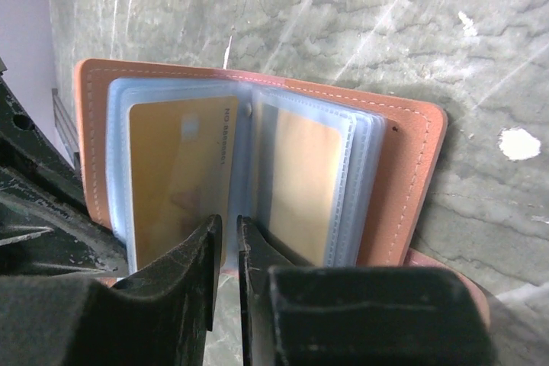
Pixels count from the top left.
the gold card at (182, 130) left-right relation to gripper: Left
